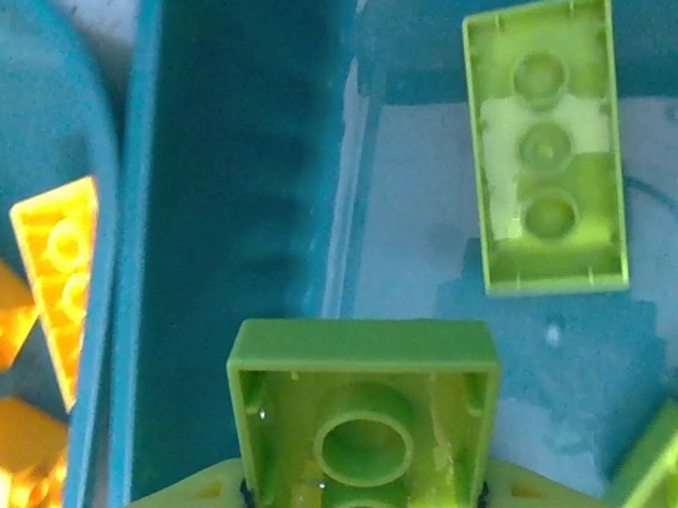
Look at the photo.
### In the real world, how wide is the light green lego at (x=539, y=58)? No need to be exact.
about 3 centimeters

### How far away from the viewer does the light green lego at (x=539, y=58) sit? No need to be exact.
about 13 centimeters

